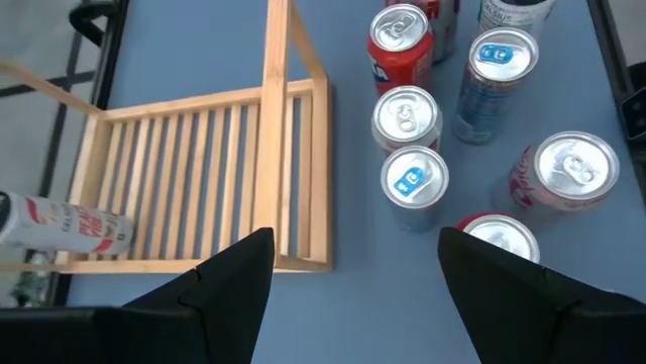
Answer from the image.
Are the camera and pixel column 342, row 168 separated by more than 230 millimetres? yes
Depth of pixel column 275, row 188 from the viewer? Say it as you would aloud. two hundred thirty-nine millimetres
Could you tell me how far apart pixel column 194, row 36 and pixel column 342, row 168 really are? Say it as you would aloud. three hundred fifty-two millimetres
For this image, determine the depth of pixel column 346, row 243. Say it as you would aloud. three hundred eighty-two millimetres
